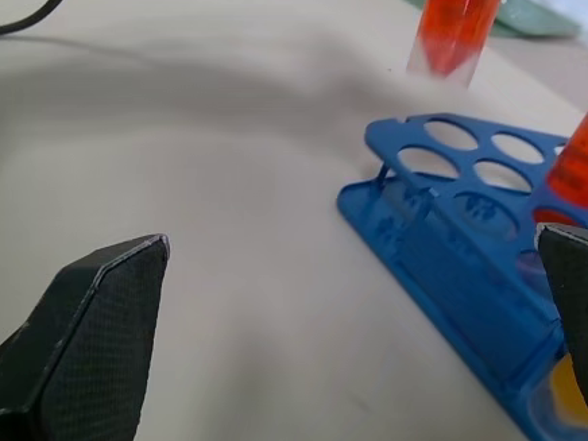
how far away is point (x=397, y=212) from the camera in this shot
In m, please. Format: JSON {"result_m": 0.240}
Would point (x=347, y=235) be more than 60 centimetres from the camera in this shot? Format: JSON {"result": false}
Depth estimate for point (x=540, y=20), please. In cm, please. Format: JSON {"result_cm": 56.3}
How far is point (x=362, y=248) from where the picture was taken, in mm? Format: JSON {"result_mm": 242}
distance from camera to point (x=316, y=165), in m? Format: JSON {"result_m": 0.280}
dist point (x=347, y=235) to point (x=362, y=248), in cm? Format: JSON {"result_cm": 1.0}
